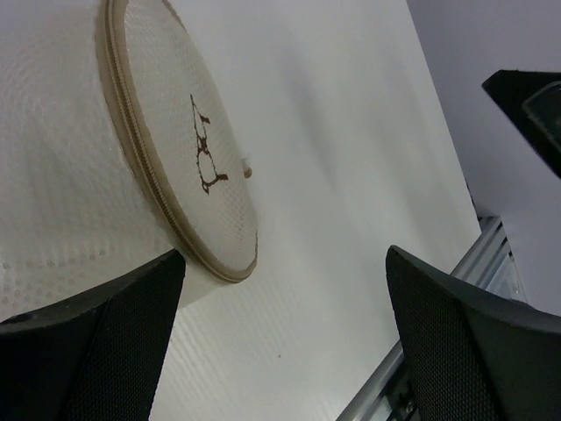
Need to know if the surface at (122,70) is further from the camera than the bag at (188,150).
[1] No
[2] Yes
[1]
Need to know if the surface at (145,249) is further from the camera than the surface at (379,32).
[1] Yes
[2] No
[2]
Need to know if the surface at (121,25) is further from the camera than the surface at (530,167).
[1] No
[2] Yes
[1]
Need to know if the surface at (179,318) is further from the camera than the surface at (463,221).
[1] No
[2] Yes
[1]
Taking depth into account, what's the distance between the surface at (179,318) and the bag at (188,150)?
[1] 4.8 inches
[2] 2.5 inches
[1]
